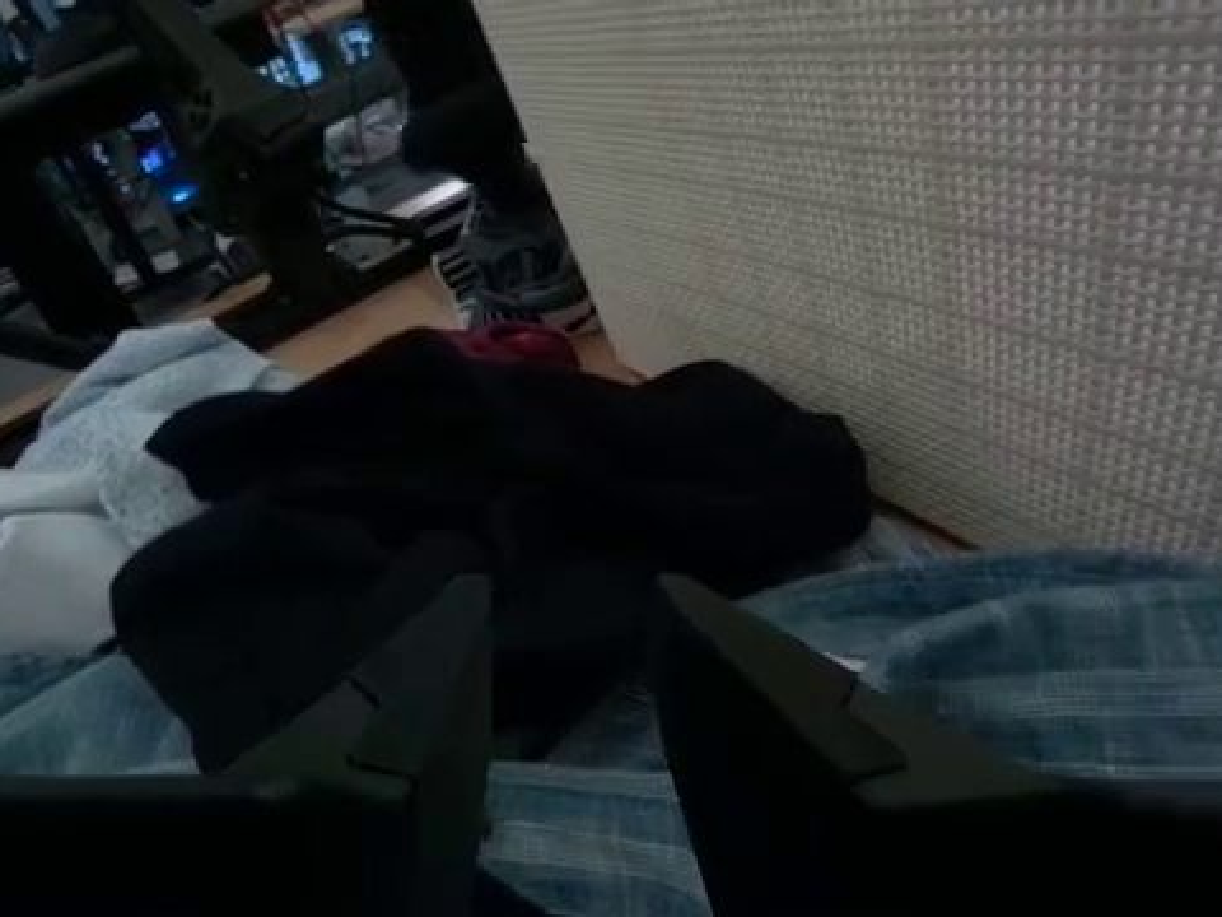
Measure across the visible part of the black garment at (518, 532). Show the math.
Physical size ≈ 20.7 cm
Endpoints: (125, 566), (868, 502)
Size in the image = √((868 - 125)² + (566 - 502)²) = 746 px
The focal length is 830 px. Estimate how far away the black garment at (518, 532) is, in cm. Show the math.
Depth = focal length × physical size / size in the image = 830 × 20.7 / 746 = 23.0 cm
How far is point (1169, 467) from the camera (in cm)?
19.8
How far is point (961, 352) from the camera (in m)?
0.237
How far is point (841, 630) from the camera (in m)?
0.202
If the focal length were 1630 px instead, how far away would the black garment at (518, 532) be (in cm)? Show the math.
Depth = focal length × physical size / size in the image = 1630 × 20.7 / 746 = 45.2 cm
